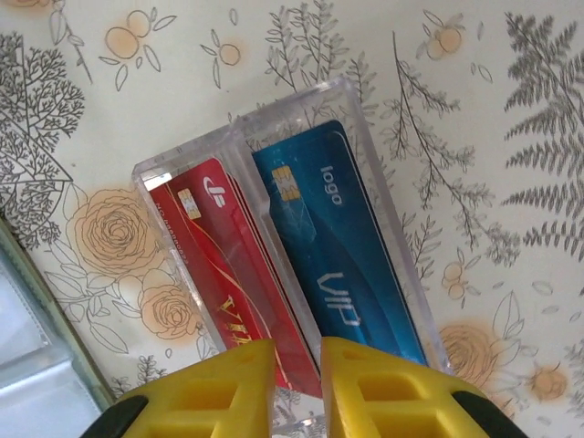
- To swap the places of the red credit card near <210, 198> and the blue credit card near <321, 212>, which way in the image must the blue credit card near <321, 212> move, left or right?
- left
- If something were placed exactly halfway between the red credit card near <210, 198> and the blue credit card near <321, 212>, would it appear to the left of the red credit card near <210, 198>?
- no
